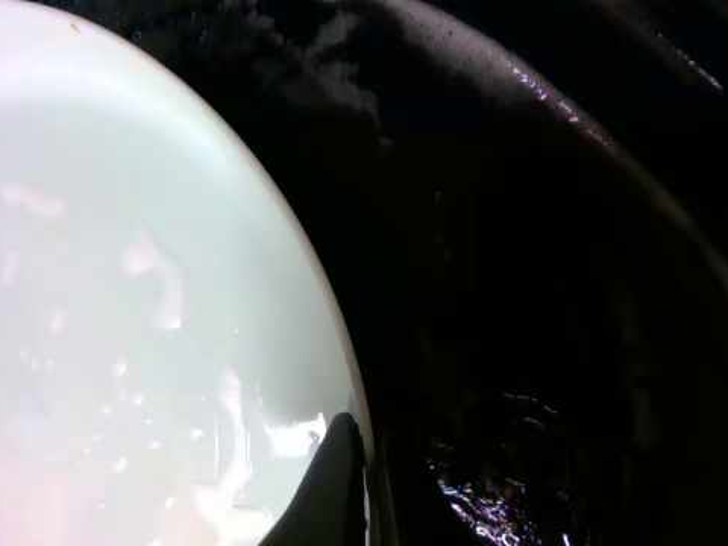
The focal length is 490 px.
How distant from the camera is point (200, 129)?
97 millimetres

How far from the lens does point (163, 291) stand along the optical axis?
10.6 cm

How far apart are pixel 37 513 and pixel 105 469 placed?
0.028m

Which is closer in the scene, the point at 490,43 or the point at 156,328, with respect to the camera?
the point at 490,43

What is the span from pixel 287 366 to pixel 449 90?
61 millimetres

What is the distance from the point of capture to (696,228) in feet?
0.268

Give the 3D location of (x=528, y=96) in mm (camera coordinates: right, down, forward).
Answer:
(29, -31, 86)

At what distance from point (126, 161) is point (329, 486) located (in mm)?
79

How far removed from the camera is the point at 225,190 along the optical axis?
3.84 inches

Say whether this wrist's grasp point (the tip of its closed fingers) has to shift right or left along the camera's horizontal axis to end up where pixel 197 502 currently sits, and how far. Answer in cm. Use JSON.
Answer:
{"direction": "left", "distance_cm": 3.5}

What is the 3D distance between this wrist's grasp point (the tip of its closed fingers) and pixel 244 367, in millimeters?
28

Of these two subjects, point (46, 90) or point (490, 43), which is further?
point (46, 90)

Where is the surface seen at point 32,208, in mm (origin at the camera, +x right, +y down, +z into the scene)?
(-77, -15, 113)

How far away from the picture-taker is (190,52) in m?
0.101

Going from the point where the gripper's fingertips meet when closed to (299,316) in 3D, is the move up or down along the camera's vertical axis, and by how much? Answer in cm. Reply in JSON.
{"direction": "up", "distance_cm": 2.6}

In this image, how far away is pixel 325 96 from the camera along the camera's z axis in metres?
0.096

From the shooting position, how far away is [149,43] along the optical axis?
0.102 meters

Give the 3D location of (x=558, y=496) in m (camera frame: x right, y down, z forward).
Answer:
(0.036, 0.042, 0.092)

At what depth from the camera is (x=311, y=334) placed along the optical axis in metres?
0.095

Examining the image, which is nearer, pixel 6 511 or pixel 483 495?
pixel 483 495

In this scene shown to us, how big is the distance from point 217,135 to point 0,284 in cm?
7.0

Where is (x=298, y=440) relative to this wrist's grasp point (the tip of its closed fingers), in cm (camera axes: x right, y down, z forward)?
(-1.1, 0.0, 0.5)

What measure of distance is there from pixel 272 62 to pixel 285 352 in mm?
58

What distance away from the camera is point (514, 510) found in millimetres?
94

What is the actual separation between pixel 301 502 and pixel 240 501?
0.052 m
